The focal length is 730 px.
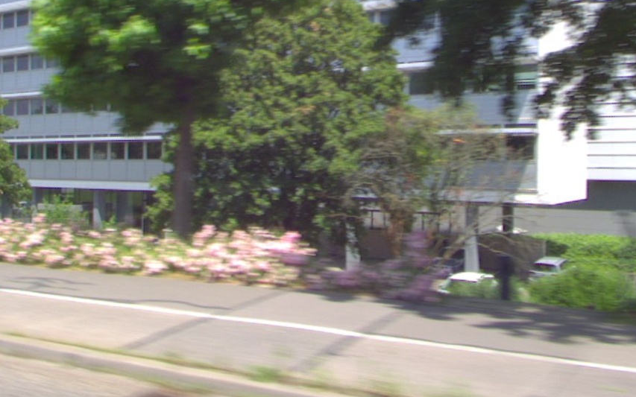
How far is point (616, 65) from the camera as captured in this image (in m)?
14.1

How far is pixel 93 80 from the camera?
34.5 ft

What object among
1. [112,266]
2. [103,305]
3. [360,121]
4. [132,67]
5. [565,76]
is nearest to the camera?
[103,305]

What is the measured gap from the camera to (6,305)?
25.9ft

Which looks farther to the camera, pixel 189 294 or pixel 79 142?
pixel 79 142

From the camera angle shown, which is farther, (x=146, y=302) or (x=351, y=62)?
(x=351, y=62)

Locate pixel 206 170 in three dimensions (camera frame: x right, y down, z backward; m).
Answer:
(-3.88, -0.94, -25.41)

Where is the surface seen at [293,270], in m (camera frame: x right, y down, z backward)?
(-0.31, 0.85, -9.10)

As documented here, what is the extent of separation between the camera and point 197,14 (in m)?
9.77

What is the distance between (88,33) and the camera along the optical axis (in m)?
10.3

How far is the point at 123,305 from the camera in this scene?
310 inches

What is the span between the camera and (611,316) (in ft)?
73.4

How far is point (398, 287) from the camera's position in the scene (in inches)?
325

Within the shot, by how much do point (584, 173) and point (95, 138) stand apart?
107 ft

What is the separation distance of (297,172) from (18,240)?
42.6ft

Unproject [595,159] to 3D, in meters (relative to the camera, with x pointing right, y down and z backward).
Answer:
(19.13, -2.66, -51.15)

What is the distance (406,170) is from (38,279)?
1825 centimetres

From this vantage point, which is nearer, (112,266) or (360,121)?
(112,266)

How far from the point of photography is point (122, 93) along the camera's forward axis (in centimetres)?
1040

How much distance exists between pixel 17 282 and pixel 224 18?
4459 mm

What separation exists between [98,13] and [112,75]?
2.87 feet

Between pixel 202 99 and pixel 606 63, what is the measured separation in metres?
6.59

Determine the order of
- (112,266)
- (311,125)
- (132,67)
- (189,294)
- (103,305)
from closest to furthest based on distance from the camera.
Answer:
(103,305) < (189,294) < (112,266) < (132,67) < (311,125)
